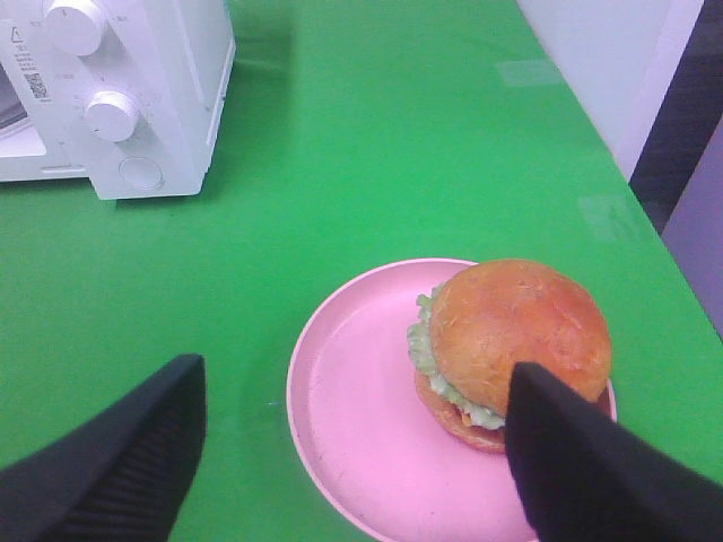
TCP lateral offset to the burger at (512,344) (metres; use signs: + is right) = 0.085
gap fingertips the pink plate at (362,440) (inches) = 10.5
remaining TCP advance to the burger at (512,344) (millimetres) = 168
